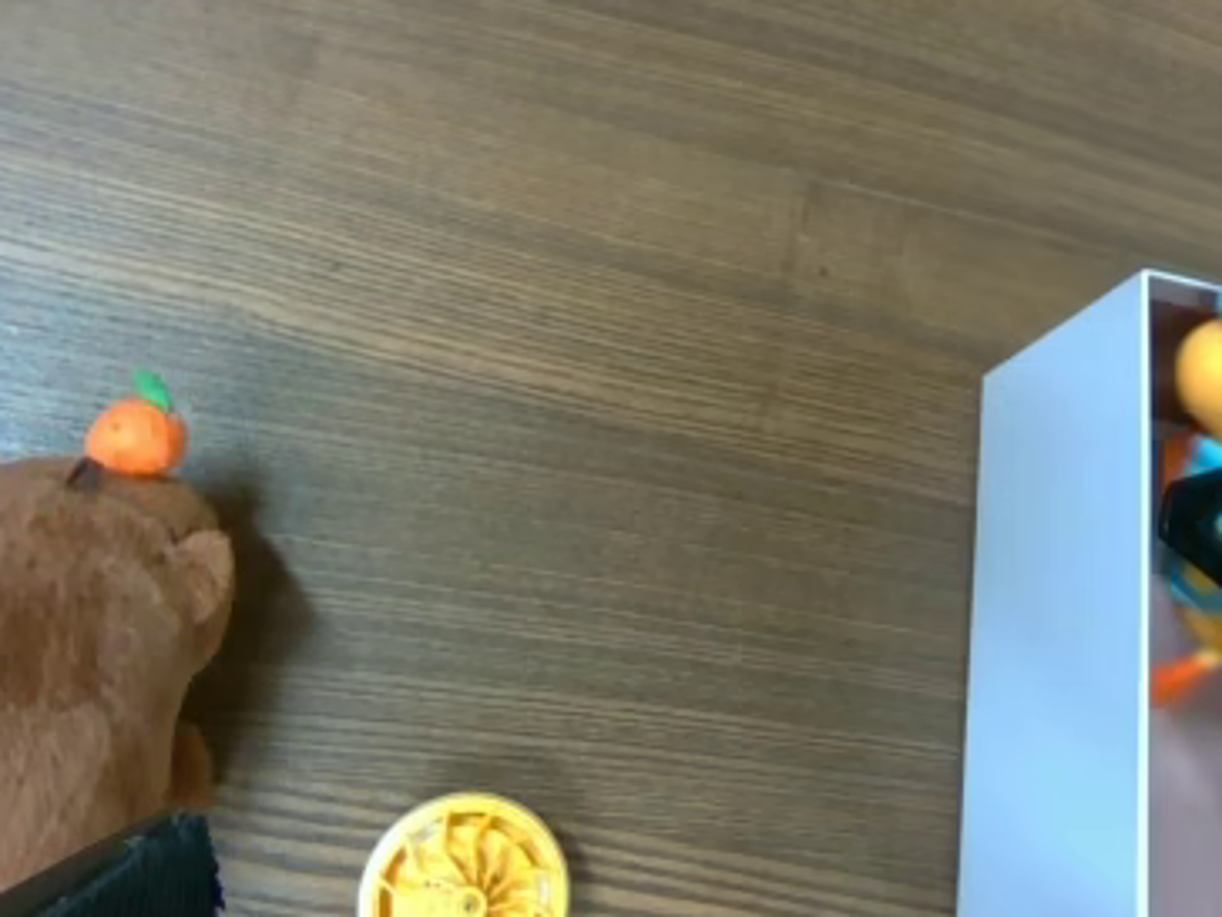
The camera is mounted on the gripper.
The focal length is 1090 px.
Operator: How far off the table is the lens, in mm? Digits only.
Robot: 321
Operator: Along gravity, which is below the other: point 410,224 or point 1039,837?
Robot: point 410,224
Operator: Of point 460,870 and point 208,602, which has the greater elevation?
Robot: point 208,602
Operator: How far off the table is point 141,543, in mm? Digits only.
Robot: 58
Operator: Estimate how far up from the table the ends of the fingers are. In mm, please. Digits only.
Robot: 224
